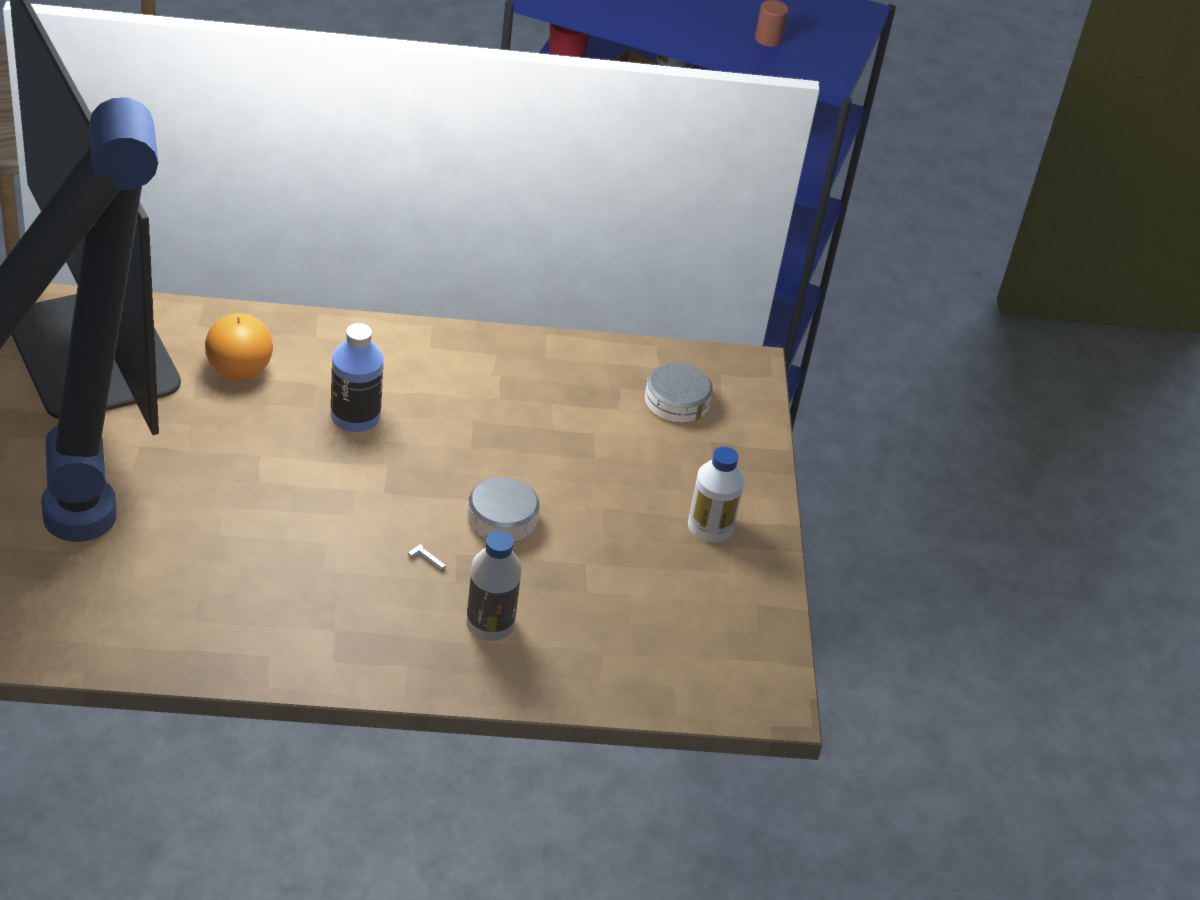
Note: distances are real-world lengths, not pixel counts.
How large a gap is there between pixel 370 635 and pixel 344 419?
0.339m

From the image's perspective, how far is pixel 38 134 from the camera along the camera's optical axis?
254.5 centimetres

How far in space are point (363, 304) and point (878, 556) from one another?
1.290m

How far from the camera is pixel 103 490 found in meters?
2.380

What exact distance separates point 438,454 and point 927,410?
1.835 metres

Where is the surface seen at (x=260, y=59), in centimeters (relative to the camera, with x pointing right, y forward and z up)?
(-44.5, 268.5, 51.1)

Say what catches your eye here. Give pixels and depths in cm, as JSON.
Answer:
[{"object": "can", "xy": [503, 508], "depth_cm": 243.3}, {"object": "bottle", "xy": [356, 381], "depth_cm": 249.1}]

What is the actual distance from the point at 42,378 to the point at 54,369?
2.1cm

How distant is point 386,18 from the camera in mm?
4976

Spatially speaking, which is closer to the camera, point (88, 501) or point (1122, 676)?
point (88, 501)

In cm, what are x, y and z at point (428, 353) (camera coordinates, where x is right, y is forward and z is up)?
(-22.3, 267.1, 12.6)

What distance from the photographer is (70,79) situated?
2334mm

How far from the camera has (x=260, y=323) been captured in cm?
257.2

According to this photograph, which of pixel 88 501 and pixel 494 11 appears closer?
pixel 88 501

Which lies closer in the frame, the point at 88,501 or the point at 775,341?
the point at 88,501

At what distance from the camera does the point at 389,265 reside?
292.1 centimetres

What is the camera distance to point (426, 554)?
2402mm

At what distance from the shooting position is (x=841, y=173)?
4722 mm
